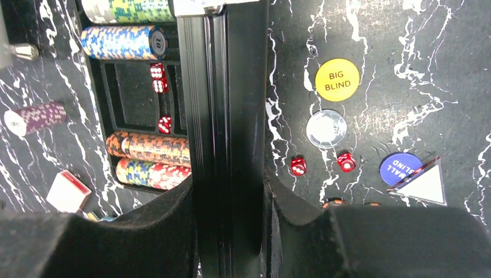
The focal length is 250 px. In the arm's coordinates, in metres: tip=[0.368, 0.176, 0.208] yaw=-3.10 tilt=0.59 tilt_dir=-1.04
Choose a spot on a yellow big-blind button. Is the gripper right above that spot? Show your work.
Yellow big-blind button: at (338, 75)
Going straight down, the gripper lands at: (283, 104)
Offset right in the picture ≈ 0.063 m
Offset up in the picture ≈ 0.039 m
Picture right, in the arm's axes = (cos(yaw), sin(yaw)) = (cos(-3.10), sin(-3.10)) = (-0.999, -0.042)
Picture up, in the arm's axes = (-sin(yaw), cos(yaw)) = (0.042, -0.999)
Move = offset right · picture right + offset up · picture up = 0.063 · (-0.999, -0.042) + 0.039 · (0.042, -0.999) = (-0.061, -0.042) m
New position = tip + move = (0.368, 0.176) + (-0.061, -0.042) = (0.307, 0.134) m
Distance to move = √((-0.061)² + (-0.042)²) = 0.074 m
Lined up (within 0.02 m)? 0.074 ≥ 0.02, so no
